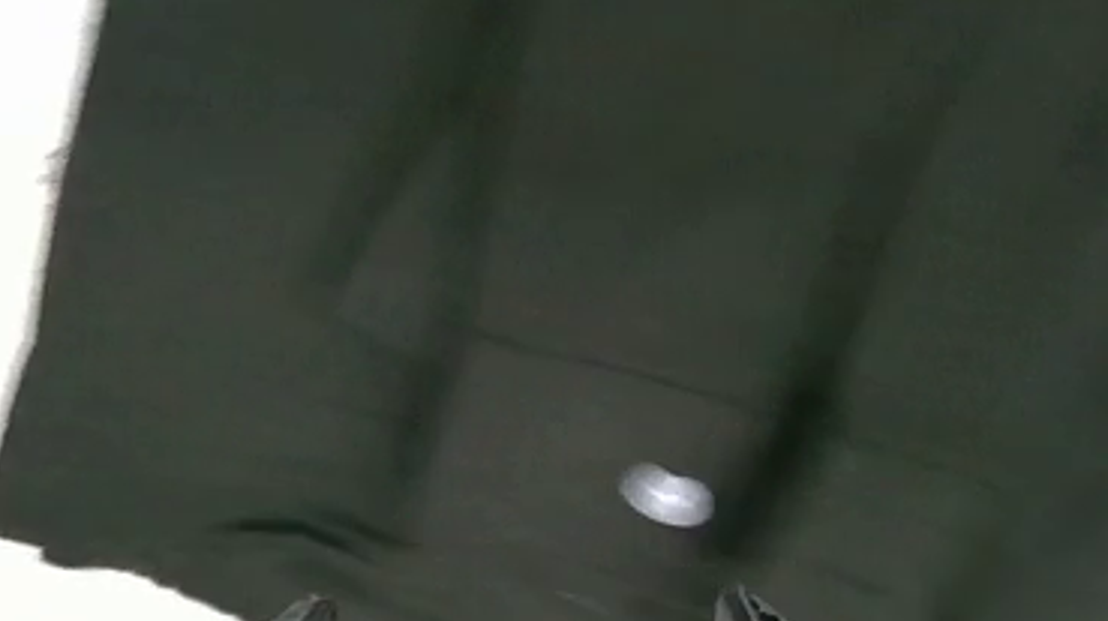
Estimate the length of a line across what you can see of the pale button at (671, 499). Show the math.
True size ≈ 2.1 cm
Opposite edges: (621, 481), (709, 513)
Size in the image = √((709 − 621)² + (513 − 481)²) = 94 px
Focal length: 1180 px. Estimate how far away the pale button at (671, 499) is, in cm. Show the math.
Distance from the camera = focal length × true size / size in the image = 1180 × 2.1 / 94 = 26.4 cm
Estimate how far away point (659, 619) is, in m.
0.282
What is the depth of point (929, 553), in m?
0.264
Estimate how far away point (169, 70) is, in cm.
21.3
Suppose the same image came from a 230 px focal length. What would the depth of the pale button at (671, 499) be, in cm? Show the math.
Distance from the camera = focal length × true size / size in the image = 230 × 2.1 / 94 = 5.1 cm
